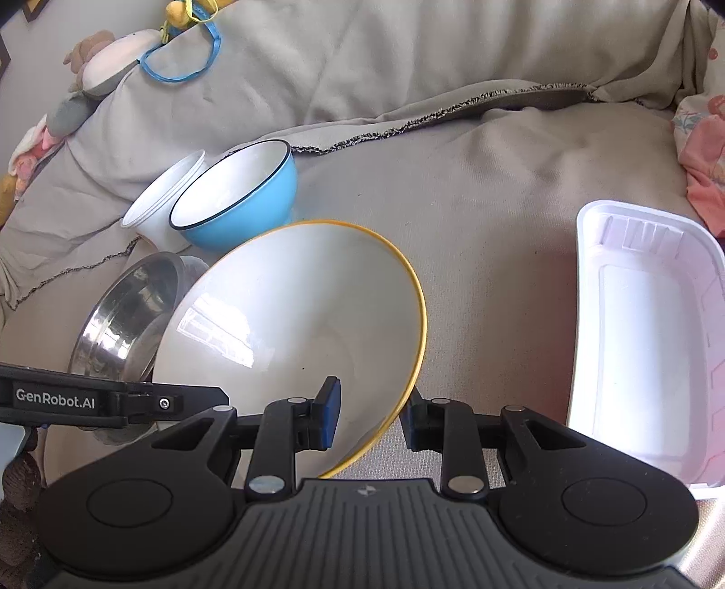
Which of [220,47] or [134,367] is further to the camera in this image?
[220,47]

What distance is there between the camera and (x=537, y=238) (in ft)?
0.712

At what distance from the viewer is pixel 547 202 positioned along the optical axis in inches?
9.12

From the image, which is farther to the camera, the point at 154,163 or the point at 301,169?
the point at 154,163

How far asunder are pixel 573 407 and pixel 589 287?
0.100 metres

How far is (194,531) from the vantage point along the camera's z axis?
4.0 cm

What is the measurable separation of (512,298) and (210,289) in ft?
0.599

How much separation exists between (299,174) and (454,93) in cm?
24.6

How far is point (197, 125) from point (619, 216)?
600 mm

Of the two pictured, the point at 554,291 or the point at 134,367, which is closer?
the point at 554,291

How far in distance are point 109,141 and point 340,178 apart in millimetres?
517

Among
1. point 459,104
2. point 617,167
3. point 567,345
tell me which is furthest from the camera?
point 459,104

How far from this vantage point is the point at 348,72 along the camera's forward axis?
39.9cm

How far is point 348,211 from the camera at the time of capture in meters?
0.304

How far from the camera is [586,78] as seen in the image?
0.336 m

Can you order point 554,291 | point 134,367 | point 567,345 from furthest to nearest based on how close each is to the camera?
1. point 134,367
2. point 554,291
3. point 567,345

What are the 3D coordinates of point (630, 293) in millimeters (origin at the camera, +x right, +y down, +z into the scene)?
(170, -7, 168)

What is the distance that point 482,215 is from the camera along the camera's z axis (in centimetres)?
24.7

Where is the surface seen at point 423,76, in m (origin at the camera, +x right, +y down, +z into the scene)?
(0.082, -0.328, 0.399)

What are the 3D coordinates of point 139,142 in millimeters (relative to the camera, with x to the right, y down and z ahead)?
(-428, -307, 475)

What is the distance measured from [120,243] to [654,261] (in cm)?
79.9

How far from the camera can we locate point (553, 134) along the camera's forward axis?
293 millimetres

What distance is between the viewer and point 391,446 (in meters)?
0.168
